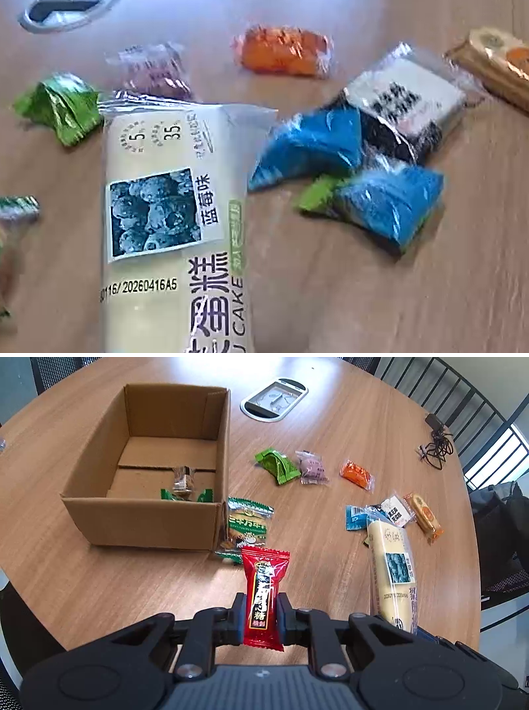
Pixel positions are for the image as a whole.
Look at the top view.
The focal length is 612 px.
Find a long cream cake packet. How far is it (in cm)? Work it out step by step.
Location: (172, 300)
Endpoints: (101, 289), (248, 295)
Span in the image = √((248 − 101)² + (295 − 289)²) = 147 px
Actual span ≈ 3.5 cm
Depth = focal length × actual span / span in the image = 612 × 3.5 / 147 = 14.6 cm
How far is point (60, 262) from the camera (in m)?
0.319
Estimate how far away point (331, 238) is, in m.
0.294
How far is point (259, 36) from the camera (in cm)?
37.9
